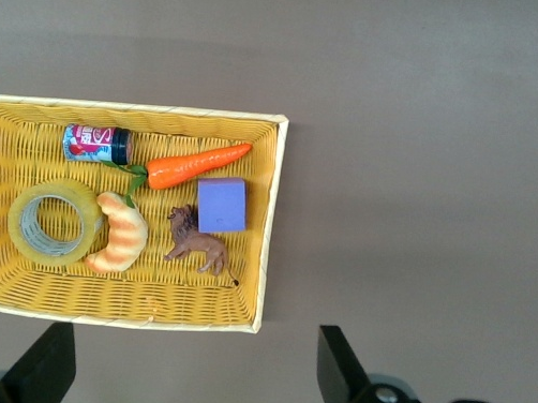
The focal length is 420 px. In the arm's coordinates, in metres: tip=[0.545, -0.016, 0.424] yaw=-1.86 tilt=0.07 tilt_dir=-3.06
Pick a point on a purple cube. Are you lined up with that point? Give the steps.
Purple cube: pixel (221, 195)
Going straight down, the gripper lands at: (208, 173)
Offset right in the image ≈ 0.016 m
Offset up in the image ≈ -0.021 m
Image right, in the arm's axes = (cos(yaw), sin(yaw)) = (cos(-1.86), sin(-1.86)) = (-0.285, -0.958)
Image up, in the arm's axes = (-sin(yaw), cos(yaw)) = (0.958, -0.285)
Move = offset right × image right + offset up × image up = 0.016 × (-0.285, -0.958) + (-0.021) × (0.958, -0.285) = (-0.025, -0.009) m
New position = tip + move = (0.545, -0.016) + (-0.025, -0.009) = (0.520, -0.025) m
Distance to move = √((-0.025)² + (-0.009)²) = 0.027 m
Lined up (within 0.02 m)? 0.027 ≥ 0.02, so no
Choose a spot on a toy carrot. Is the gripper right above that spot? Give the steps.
Toy carrot: pixel (164, 172)
Going straight down, the gripper lands at: (208, 173)
Offset right in the image ≈ -0.057 m
Offset up in the image ≈ 0.006 m
Image right, in the arm's axes = (cos(yaw), sin(yaw)) = (cos(-1.86), sin(-1.86)) = (-0.285, -0.958)
Image up, in the arm's axes = (-sin(yaw), cos(yaw)) = (0.958, -0.285)
Move = offset right × image right + offset up × image up = -0.057 × (-0.285, -0.958) + 0.006 × (0.958, -0.285) = (0.022, 0.053) m
New position = tip + move = (0.545, -0.016) + (0.022, 0.053) = (0.567, 0.037) m
Distance to move = √(0.022² + 0.053²) = 0.057 m
Lined up (within 0.02 m)? 0.057 ≥ 0.02, so no
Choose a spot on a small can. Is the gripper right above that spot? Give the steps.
Small can: pixel (86, 144)
Going straight down, the gripper lands at: (208, 173)
Offset right in the image ≈ -0.151 m
Offset up in the image ≈ 0.046 m
Image right, in the arm's axes = (cos(yaw), sin(yaw)) = (cos(-1.86), sin(-1.86)) = (-0.285, -0.958)
Image up, in the arm's axes = (-sin(yaw), cos(yaw)) = (0.958, -0.285)
Move = offset right × image right + offset up × image up = -0.151 × (-0.285, -0.958) + 0.046 × (0.958, -0.285) = (0.087, 0.132) m
New position = tip + move = (0.545, -0.016) + (0.087, 0.132) = (0.632, 0.116) m
Distance to move = √(0.087² + 0.132²) = 0.158 m
Lined up (within 0.02 m)? 0.158 ≥ 0.02, so no
